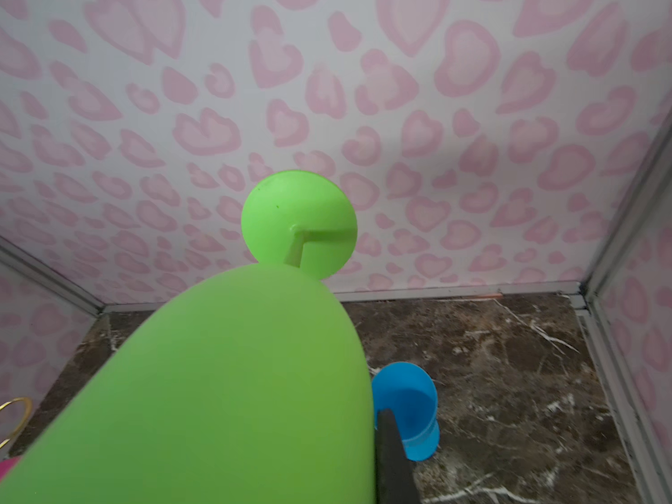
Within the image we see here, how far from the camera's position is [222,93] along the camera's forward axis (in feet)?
1.351

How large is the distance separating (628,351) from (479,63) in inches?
20.00

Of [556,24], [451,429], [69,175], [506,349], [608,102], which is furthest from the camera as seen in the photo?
[69,175]

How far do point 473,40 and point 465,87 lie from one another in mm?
45

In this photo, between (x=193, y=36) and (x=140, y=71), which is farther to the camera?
(x=140, y=71)

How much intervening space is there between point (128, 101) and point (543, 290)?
2.418ft

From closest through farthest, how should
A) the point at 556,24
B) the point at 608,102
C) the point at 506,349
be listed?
the point at 556,24, the point at 608,102, the point at 506,349

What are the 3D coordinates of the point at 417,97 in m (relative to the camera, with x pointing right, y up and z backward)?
(0.102, 0.177, -0.363)

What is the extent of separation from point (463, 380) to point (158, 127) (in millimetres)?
597

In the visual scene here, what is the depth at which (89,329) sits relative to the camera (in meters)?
0.903

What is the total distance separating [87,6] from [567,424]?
0.785 metres

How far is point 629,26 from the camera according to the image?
269 millimetres

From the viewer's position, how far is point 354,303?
64.5 centimetres

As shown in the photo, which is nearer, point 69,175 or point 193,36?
point 193,36

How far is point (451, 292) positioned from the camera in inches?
23.55

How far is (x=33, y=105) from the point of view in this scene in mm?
478

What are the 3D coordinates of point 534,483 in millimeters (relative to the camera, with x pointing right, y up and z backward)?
(273, -297, -381)

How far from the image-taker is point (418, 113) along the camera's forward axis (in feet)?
1.231

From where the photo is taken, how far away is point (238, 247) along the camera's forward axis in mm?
635

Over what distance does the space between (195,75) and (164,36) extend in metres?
0.044

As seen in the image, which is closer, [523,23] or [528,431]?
[523,23]

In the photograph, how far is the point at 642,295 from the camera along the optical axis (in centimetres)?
41.8

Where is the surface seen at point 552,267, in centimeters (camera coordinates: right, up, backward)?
(41.0, -2.7, -52.6)
